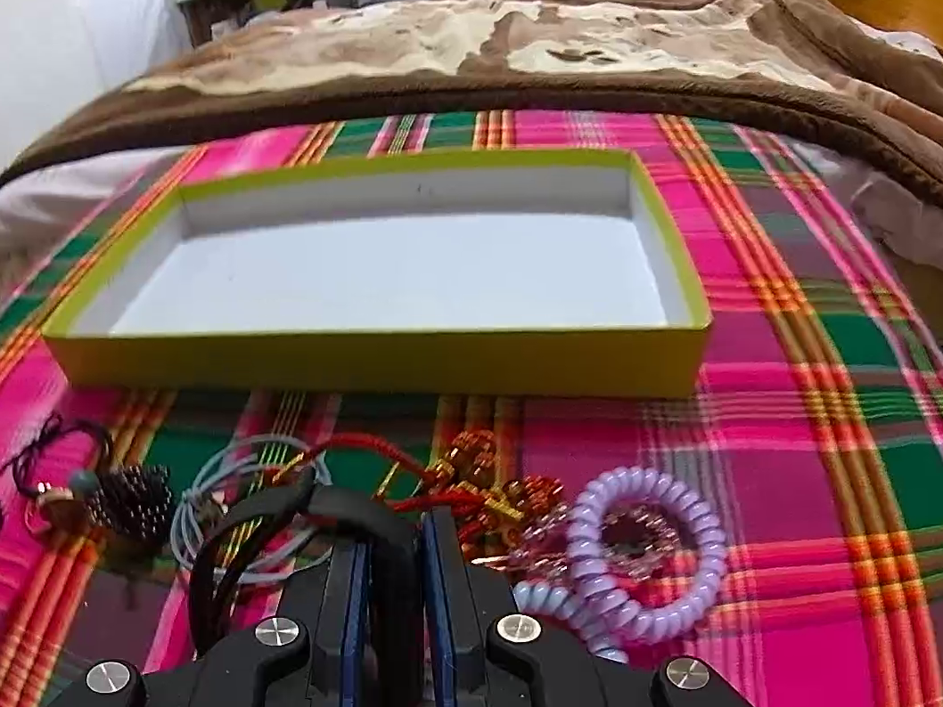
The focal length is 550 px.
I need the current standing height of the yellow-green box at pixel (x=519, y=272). Roughly 32 millimeters
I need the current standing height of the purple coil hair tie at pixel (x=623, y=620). Roughly 17 millimeters
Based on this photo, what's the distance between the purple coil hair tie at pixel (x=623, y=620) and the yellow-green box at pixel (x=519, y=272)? Roughly 165 millimeters
